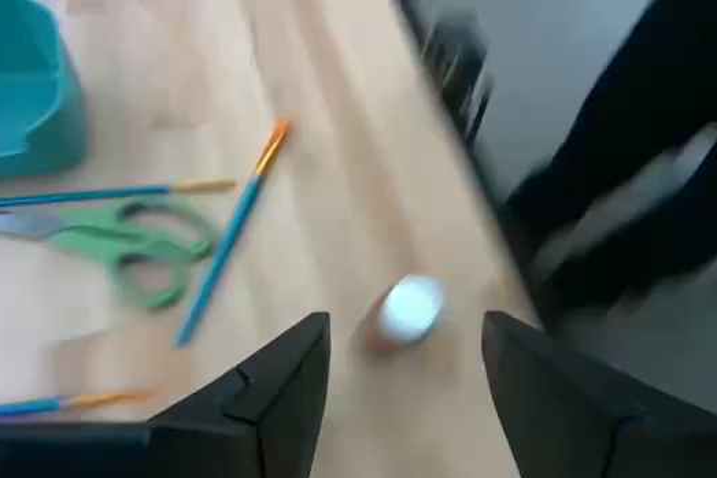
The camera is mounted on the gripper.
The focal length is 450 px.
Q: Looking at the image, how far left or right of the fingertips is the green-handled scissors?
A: left 19.5 centimetres
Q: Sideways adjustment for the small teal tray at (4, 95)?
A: left 27.6 centimetres
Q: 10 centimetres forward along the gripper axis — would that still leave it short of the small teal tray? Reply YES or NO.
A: YES
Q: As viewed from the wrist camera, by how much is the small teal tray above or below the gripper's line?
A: up 5.3 centimetres
